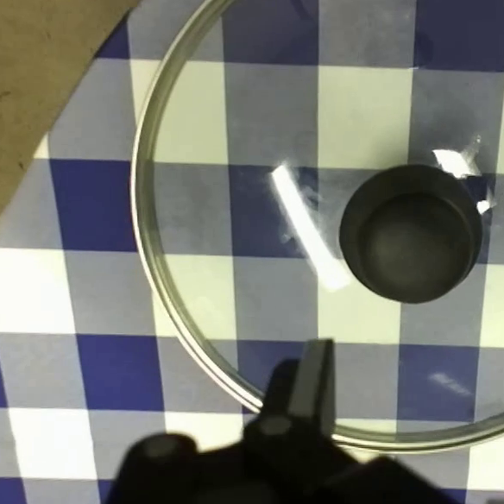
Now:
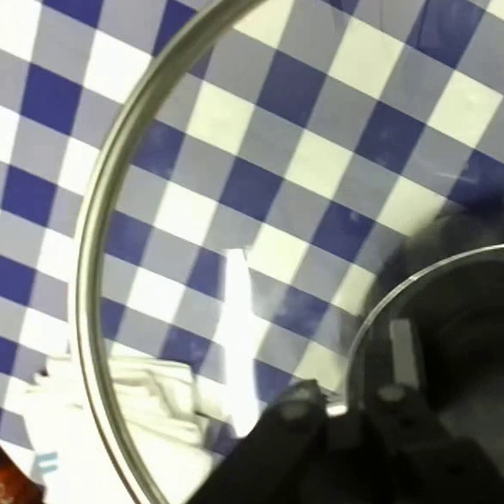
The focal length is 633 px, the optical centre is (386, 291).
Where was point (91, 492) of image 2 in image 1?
out of view
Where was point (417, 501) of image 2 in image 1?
on the gripper
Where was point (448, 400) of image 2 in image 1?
moved
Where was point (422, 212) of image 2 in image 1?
out of view
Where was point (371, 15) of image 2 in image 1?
out of view
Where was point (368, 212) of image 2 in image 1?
out of view
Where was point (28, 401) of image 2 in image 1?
out of view
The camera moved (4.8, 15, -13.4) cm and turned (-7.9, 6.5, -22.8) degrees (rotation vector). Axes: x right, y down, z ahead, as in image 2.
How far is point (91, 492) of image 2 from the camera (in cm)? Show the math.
Same point in image 1: out of view, so can't triangulate
Estimated depth ≈ 63.6 cm
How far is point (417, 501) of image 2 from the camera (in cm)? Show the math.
Same point in image 1: it moves with the camera, so can't triangulate
Estimated depth ≈ 9.6 cm
